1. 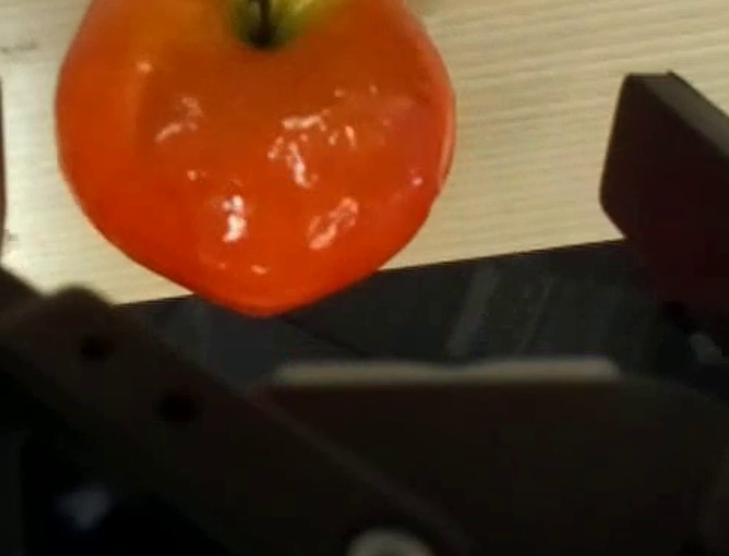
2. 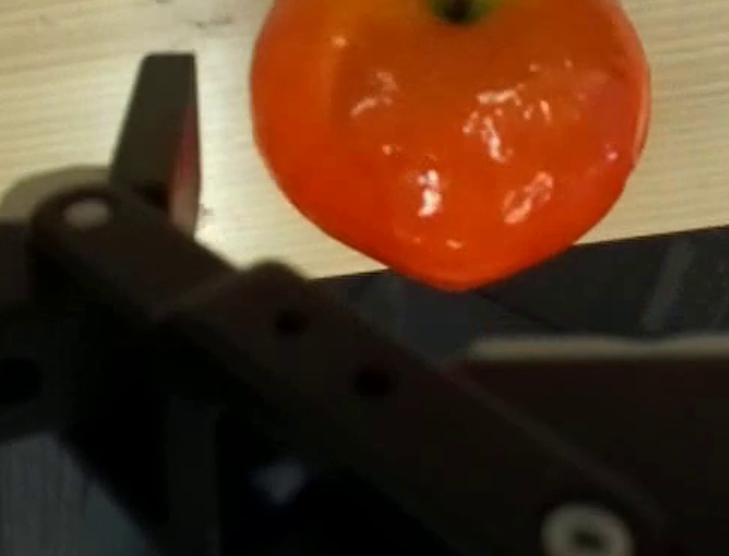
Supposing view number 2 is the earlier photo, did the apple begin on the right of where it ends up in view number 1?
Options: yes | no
yes
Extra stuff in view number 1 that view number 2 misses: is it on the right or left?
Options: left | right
right
